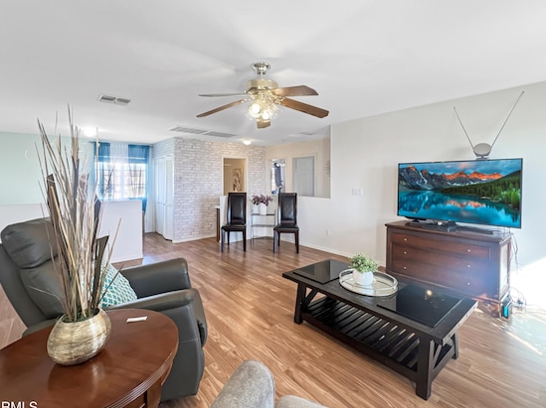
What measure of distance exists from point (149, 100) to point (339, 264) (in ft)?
9.98

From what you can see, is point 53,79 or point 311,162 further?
point 311,162

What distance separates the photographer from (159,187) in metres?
6.50

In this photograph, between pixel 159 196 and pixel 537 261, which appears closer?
pixel 537 261

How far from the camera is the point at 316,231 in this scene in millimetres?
5216

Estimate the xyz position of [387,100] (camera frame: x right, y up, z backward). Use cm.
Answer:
(150, 136, -331)

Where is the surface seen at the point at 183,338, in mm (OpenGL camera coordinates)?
(-485, -725, -1460)

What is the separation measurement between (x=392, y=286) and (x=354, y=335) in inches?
20.2

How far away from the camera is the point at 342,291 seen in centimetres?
218

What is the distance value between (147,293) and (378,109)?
3662 mm

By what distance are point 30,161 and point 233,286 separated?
577 centimetres

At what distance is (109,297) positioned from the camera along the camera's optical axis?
1.55 meters

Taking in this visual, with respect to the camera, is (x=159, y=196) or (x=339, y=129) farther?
(x=159, y=196)

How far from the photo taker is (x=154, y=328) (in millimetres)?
1211

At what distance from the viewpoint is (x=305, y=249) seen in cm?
515

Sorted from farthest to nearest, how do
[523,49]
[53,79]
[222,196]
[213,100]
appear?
[222,196] → [213,100] → [53,79] → [523,49]

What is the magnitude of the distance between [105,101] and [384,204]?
415 cm

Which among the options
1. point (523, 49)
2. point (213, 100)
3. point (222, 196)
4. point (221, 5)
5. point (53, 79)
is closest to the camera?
point (221, 5)

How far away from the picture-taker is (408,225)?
3386 millimetres

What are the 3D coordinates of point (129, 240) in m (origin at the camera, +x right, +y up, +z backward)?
(-2.52, -0.63, -4.64)

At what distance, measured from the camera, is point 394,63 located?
224 centimetres

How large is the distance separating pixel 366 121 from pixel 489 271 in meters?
2.62

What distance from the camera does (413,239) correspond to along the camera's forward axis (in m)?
3.30
